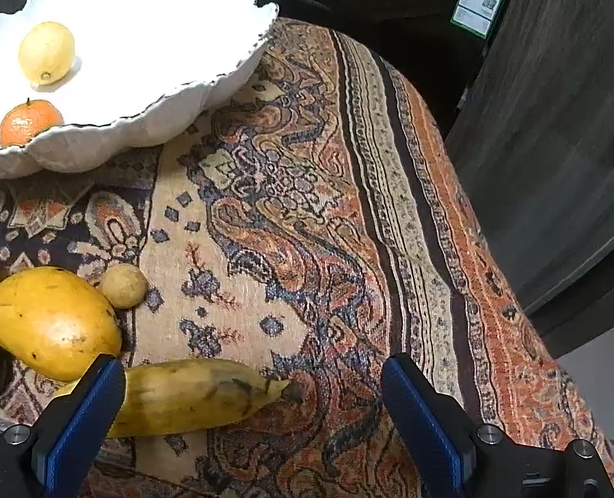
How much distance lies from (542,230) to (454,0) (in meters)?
0.364

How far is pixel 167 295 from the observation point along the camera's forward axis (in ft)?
0.561

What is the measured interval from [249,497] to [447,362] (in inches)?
4.51

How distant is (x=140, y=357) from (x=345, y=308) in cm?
10.0

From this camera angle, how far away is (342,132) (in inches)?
10.15

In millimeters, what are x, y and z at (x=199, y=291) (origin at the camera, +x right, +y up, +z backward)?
(-52, -21, -176)

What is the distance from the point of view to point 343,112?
0.894 ft

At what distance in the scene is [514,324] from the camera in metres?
0.192

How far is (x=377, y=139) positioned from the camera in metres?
0.261

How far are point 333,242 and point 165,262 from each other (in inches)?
3.50

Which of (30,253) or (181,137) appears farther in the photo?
(181,137)

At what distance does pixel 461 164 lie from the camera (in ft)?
1.602

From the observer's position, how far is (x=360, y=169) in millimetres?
240

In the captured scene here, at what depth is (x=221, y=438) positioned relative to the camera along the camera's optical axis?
5.51 inches

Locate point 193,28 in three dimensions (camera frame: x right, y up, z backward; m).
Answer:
(-0.091, 0.194, -0.270)

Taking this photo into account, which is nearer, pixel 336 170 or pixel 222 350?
pixel 222 350

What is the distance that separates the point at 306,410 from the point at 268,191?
127 mm

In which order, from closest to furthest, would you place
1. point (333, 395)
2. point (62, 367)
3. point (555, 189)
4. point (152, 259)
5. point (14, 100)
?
point (62, 367) < point (333, 395) < point (152, 259) < point (14, 100) < point (555, 189)

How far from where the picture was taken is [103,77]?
0.817 ft

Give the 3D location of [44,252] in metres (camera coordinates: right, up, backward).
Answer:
(-0.143, -0.001, -0.167)

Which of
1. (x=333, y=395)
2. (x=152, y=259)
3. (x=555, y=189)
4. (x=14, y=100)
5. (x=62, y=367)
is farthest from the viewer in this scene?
(x=555, y=189)

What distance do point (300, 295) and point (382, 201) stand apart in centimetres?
8.6

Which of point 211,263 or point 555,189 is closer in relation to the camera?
point 211,263
